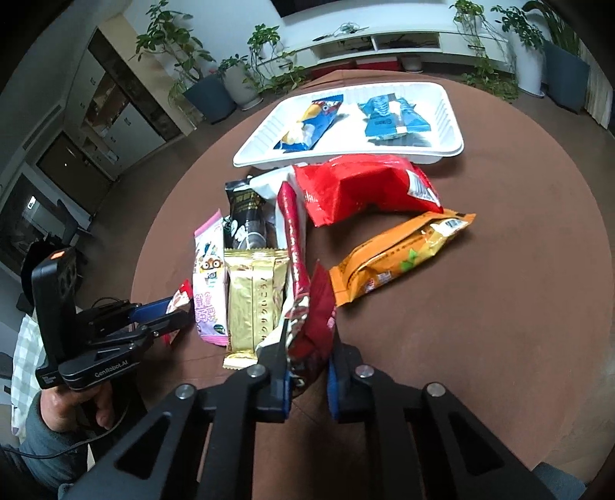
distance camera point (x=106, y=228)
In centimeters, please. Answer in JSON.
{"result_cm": 227}
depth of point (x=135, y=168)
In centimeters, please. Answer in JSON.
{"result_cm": 283}
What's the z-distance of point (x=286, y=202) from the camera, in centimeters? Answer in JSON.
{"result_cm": 16}
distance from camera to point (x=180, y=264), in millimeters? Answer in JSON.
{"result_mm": 278}
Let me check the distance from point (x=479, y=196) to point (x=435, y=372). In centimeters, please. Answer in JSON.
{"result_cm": 15}
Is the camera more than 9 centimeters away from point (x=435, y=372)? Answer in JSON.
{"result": true}
